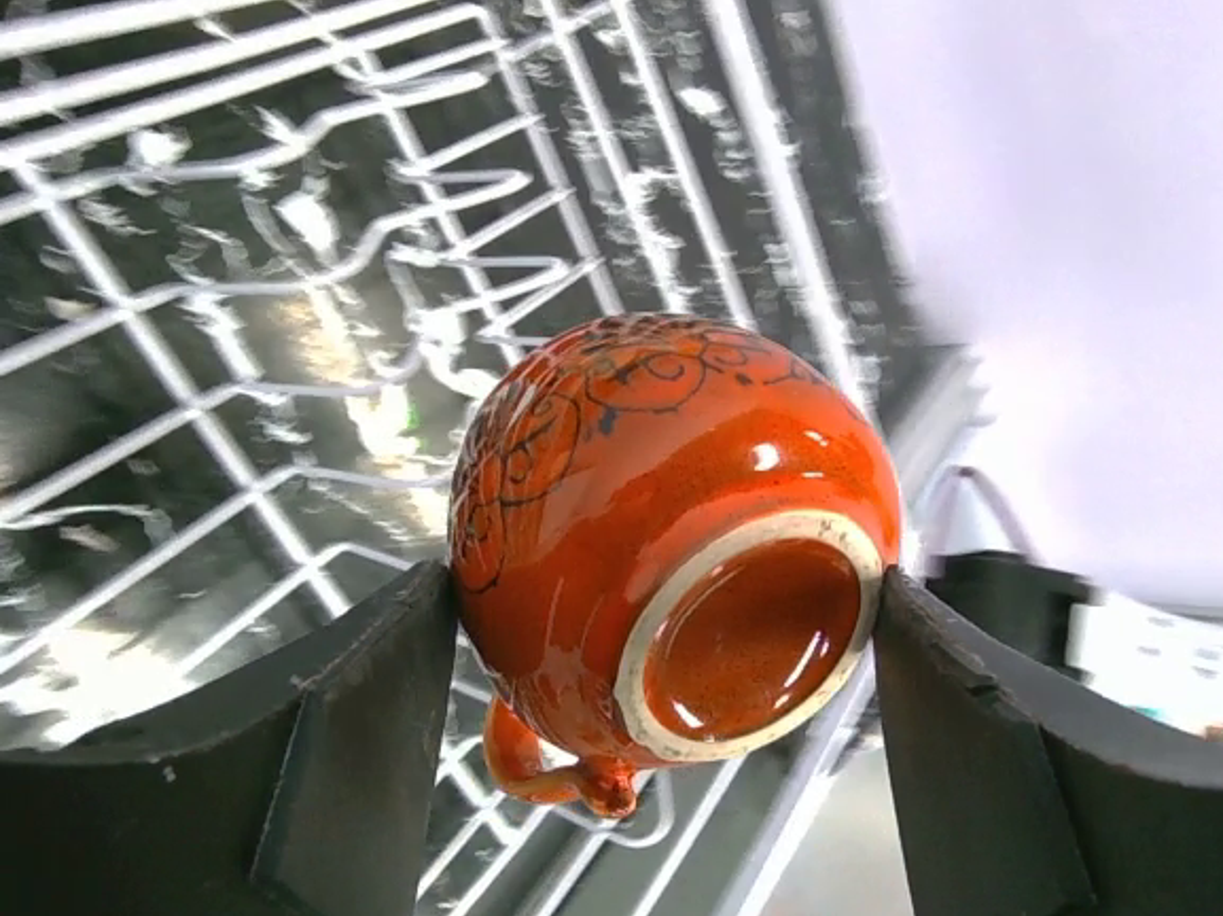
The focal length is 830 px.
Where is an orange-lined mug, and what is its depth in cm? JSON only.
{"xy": [675, 529], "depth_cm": 11.6}
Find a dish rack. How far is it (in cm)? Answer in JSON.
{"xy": [308, 196], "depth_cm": 28.2}
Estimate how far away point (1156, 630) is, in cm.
43.4
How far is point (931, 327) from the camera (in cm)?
73.9
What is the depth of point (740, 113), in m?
0.478
